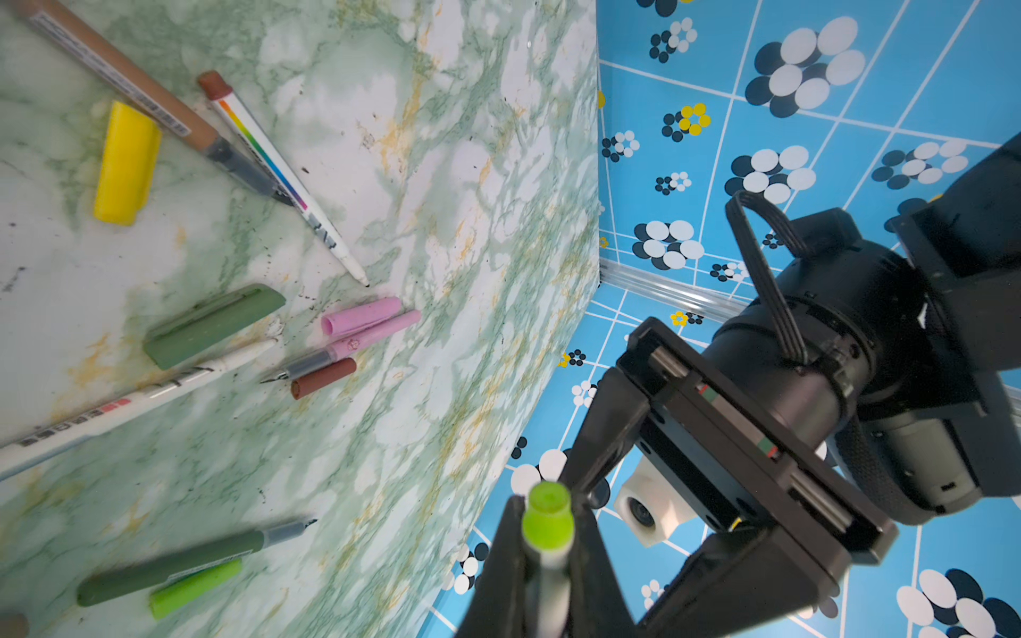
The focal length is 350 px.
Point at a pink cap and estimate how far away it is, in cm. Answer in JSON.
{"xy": [345, 322], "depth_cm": 24.1}
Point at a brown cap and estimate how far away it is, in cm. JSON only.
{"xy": [303, 386], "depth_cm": 22.8}
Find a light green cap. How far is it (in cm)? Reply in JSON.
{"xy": [547, 521], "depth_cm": 7.0}
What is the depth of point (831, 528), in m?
0.11
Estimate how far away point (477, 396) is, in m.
0.47
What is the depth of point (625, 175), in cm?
67.4
